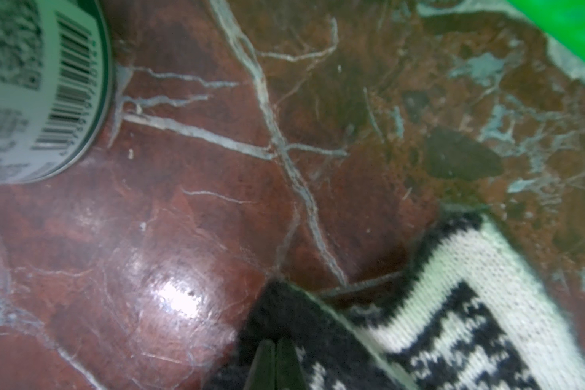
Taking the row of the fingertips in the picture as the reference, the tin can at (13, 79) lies above it.
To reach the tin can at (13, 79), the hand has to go left.
